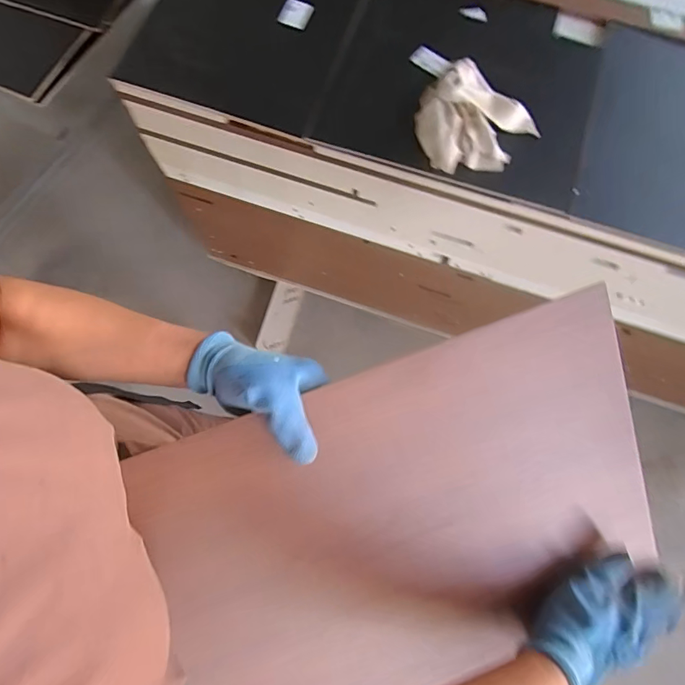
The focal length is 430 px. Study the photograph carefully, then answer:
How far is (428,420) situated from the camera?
36.2 centimetres

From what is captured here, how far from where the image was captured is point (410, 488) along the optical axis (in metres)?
0.378

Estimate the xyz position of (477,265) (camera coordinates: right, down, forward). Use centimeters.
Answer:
(30.5, -17.4, 96.9)

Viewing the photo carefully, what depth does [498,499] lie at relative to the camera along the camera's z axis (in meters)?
0.390

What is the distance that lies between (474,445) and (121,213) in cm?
151.2

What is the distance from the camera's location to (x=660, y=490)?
137.0 centimetres

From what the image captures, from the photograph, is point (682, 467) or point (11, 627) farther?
point (682, 467)

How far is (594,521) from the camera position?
1.345 feet

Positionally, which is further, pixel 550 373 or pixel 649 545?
pixel 649 545

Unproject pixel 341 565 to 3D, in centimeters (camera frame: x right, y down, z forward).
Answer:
(-0.1, 20.0, 38.5)

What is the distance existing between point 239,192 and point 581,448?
2.859 ft

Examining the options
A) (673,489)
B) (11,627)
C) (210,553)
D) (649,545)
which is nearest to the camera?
(11,627)

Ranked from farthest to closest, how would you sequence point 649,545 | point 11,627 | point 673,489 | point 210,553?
point 673,489, point 649,545, point 210,553, point 11,627

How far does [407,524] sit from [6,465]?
0.986ft

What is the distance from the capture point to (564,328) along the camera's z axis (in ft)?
1.185

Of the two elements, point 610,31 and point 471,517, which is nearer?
point 471,517

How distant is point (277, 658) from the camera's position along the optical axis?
1.289ft

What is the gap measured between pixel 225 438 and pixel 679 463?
1594 millimetres

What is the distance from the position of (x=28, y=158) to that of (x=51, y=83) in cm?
54.4

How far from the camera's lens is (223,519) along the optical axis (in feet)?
1.170

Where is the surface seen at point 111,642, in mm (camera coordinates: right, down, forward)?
(-120, 155, 222)

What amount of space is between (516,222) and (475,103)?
0.213m

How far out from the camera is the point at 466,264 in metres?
0.986
